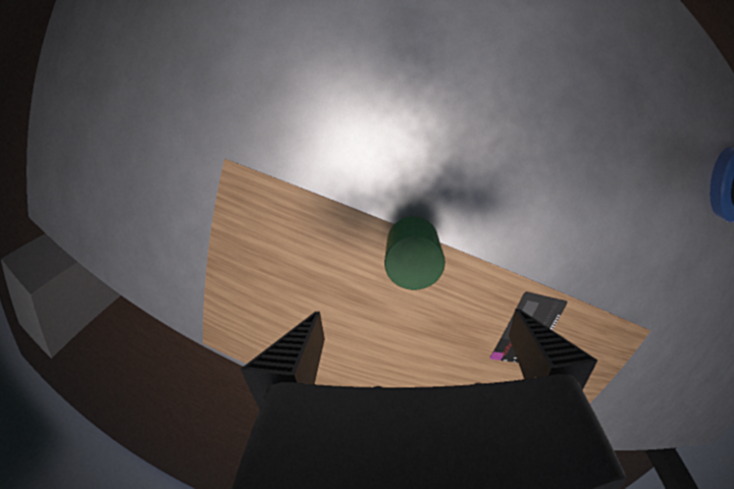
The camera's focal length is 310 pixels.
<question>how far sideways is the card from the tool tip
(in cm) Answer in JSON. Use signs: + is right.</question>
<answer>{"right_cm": 12.5}</answer>
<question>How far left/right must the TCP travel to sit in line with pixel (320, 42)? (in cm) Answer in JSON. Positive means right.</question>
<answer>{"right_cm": -6.7}</answer>
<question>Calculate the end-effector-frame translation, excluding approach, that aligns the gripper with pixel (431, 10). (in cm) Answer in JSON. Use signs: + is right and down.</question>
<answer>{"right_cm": 1.5, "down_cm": -18.0}</answer>
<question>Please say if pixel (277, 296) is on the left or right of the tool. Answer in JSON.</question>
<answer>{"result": "left"}</answer>
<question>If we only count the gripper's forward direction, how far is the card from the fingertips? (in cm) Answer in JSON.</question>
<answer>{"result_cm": 10.8}</answer>
